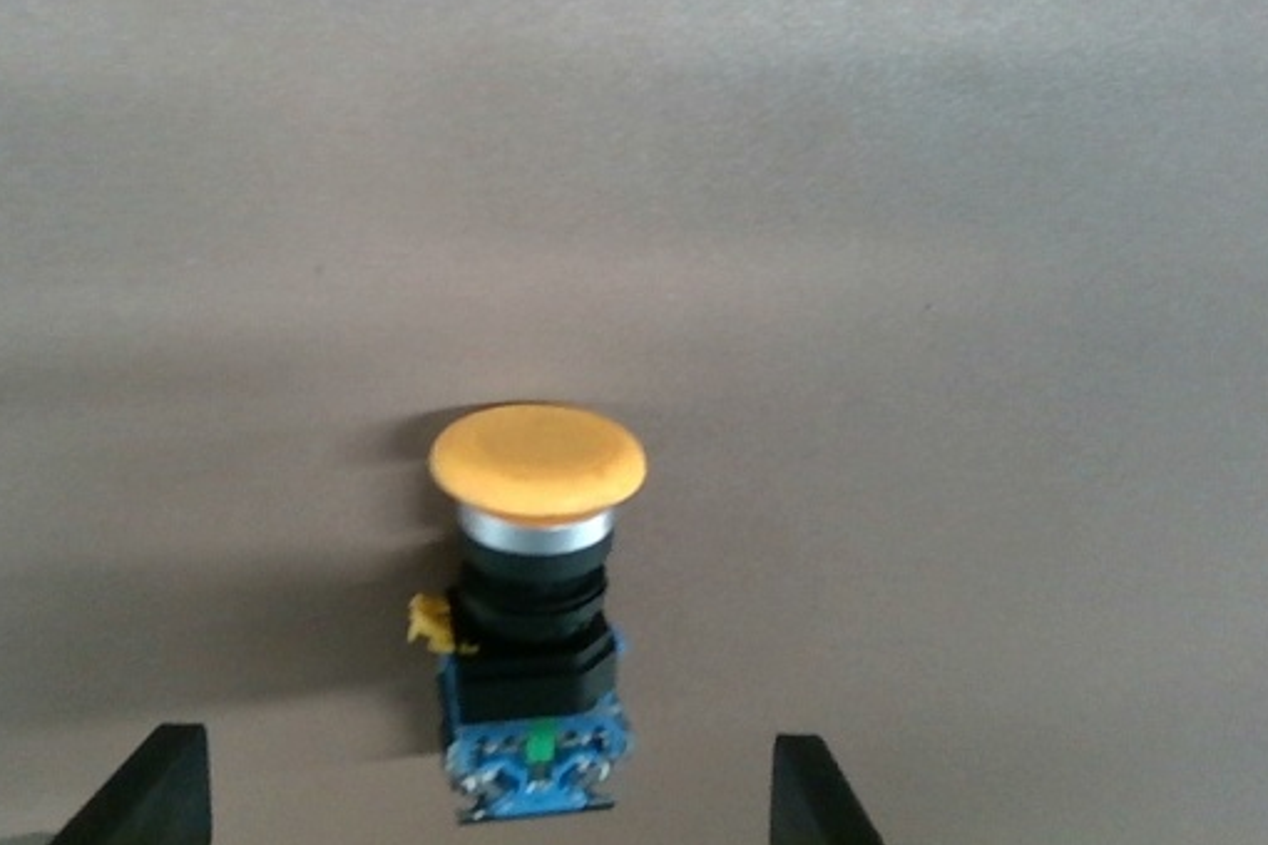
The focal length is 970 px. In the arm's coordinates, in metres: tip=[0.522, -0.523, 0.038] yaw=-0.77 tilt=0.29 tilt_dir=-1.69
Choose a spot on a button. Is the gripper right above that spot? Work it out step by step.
Button: pixel (533, 602)
Going straight down, the gripper lands at: (480, 725)
Offset right in the picture ≈ 0.011 m
Offset up in the picture ≈ 0.025 m
Picture right, in the arm's axes = (cos(yaw), sin(yaw)) = (cos(-0.77), sin(-0.77)) = (0.718, -0.696)
Picture up, in the arm's axes = (-sin(yaw), cos(yaw)) = (0.696, 0.718)
Move = offset right * picture right + offset up * picture up = 0.011 * (0.718, -0.696) + 0.025 * (0.696, 0.718) = (0.025, 0.010) m
New position = tip + move = (0.522, -0.523) + (0.025, 0.010) = (0.547, -0.513) m
Distance to move = sqrt(0.025^2 + 0.010^2) = 0.027 m
Lined up (within 0.02 m)? 0.027 >= 0.02, so no
